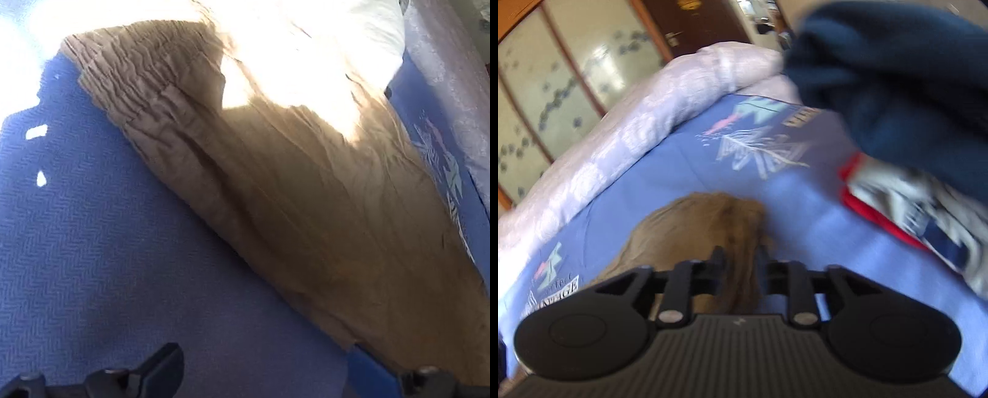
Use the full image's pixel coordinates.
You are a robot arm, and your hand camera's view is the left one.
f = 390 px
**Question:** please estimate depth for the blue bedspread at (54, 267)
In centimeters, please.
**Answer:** That's 15.3 cm.

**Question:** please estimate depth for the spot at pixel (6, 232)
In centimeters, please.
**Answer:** That's 14.3 cm.

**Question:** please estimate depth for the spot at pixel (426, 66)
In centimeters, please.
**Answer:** That's 74.6 cm.

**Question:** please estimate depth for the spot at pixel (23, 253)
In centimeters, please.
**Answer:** That's 14.5 cm.

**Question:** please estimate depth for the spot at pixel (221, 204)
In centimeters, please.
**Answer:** That's 20.1 cm.

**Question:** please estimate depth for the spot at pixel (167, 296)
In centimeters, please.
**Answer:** That's 18.7 cm.

